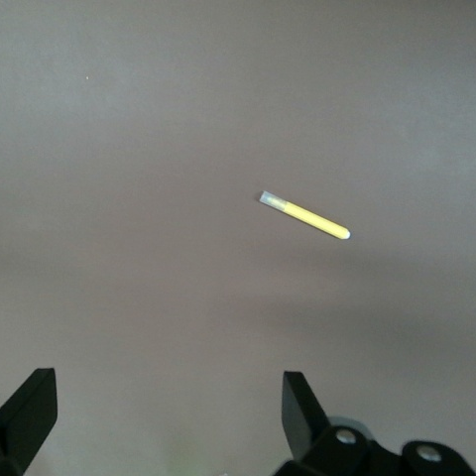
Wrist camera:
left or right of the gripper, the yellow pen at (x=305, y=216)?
right
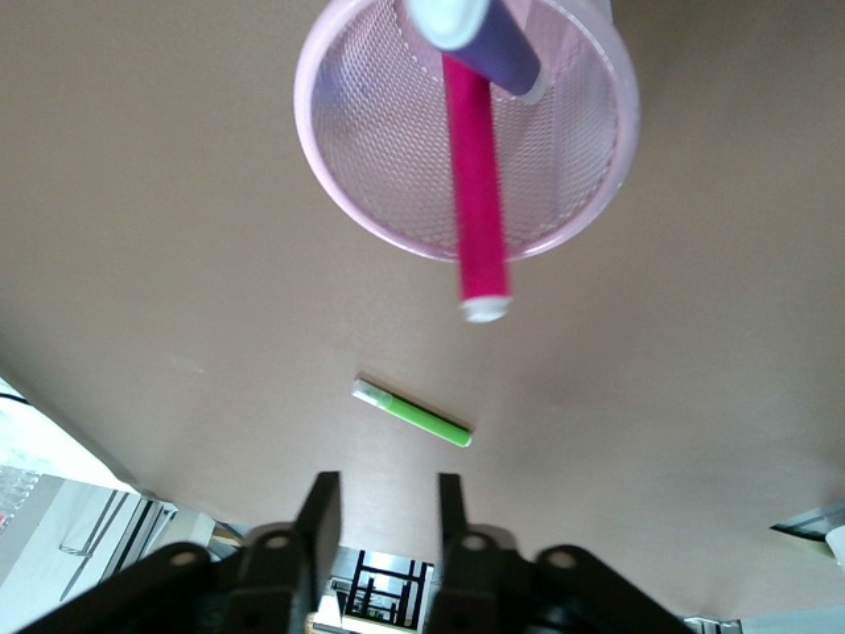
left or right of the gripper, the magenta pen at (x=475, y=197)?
right
